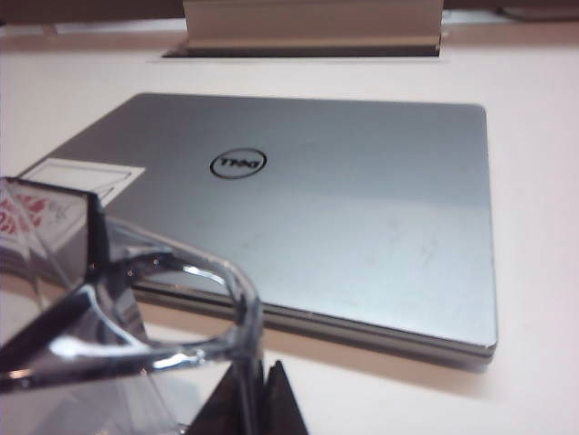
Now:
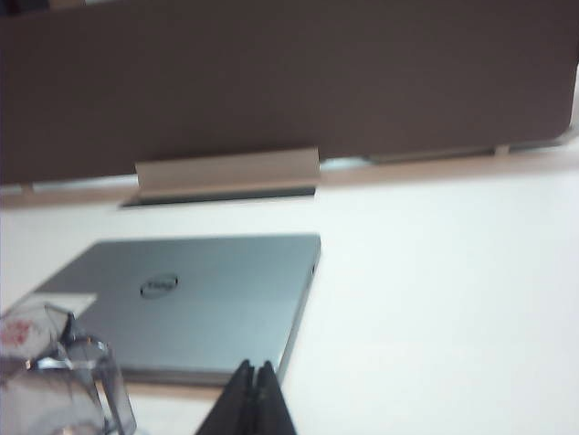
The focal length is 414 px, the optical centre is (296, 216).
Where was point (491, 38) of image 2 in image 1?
out of view
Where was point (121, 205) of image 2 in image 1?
[164, 55]
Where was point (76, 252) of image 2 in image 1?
[110, 108]
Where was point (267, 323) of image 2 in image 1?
[445, 244]
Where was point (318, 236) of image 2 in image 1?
[482, 108]
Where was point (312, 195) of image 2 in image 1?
[435, 56]
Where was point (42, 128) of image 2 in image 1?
out of view
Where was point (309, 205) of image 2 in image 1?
[435, 68]
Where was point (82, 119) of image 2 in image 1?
out of view
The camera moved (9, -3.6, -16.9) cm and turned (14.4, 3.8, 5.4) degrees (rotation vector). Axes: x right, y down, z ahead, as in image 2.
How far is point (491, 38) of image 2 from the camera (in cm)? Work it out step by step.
Same point in image 1: out of view, so can't triangulate
Estimated depth: about 64.0 cm
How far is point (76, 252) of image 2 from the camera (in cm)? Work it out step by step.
Same point in image 1: (110, 108)
Lens distortion: small
Corrected for the turn = (110, 108) rotated by (-14.4, -3.8, -5.4) degrees = (77, 232)
Disparity in y = 232 - 252 = -20 px
Pixels from centre = 232 - 216 = 16 px
Depth = (focal length * move down - pixels from centre * move ahead) / disparity = (414 * (-3.6) - 16 * (-16.9)) / (-20) = (-1490.4 - (-270.4)) / (-20) = -1220 / (-20) = 61.0 cm
